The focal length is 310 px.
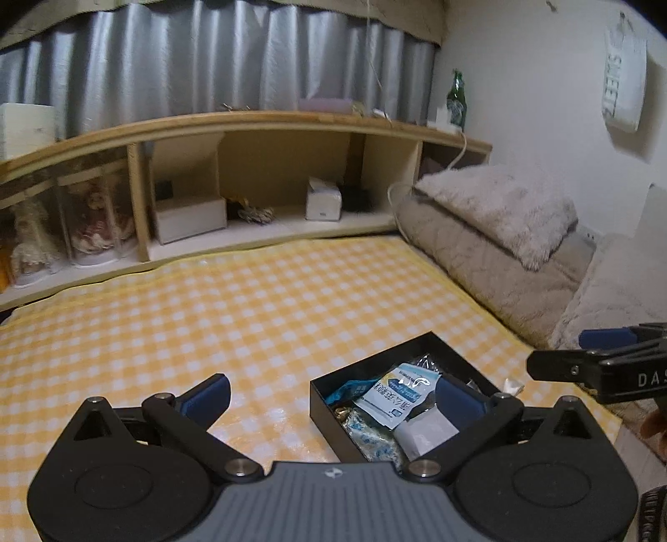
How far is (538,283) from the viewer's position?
0.552 meters

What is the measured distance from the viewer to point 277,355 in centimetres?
45.3

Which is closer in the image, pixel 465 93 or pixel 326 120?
pixel 326 120

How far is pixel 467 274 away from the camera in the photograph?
0.637m

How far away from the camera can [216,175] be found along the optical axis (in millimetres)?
682

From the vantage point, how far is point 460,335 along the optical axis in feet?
1.762

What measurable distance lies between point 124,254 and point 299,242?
41.5 centimetres

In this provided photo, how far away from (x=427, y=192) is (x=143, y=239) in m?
0.680

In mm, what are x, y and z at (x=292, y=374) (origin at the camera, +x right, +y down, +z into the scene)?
(-57, 98, 429)

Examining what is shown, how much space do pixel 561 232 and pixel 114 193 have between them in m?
1.014

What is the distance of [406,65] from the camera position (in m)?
0.895

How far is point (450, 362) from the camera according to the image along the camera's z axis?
40.9 centimetres

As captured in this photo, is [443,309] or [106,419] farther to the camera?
[443,309]

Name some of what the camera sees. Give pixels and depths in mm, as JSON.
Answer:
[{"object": "black box", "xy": [374, 366], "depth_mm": 396}, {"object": "checked cloth", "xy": [249, 299], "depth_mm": 543}, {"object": "shelf", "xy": [249, 125], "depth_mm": 523}]

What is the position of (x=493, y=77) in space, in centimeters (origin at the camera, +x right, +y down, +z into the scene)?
(56.1, -79.6, 75.9)

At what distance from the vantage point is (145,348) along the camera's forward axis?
0.415m

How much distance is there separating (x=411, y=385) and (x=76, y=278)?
672mm

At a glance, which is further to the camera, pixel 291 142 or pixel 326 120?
pixel 291 142
